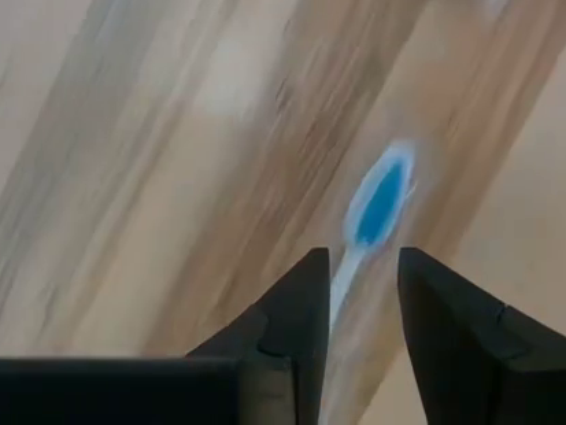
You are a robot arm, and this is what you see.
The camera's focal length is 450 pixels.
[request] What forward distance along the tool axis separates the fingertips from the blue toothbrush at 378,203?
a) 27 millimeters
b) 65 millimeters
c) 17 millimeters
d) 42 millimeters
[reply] a
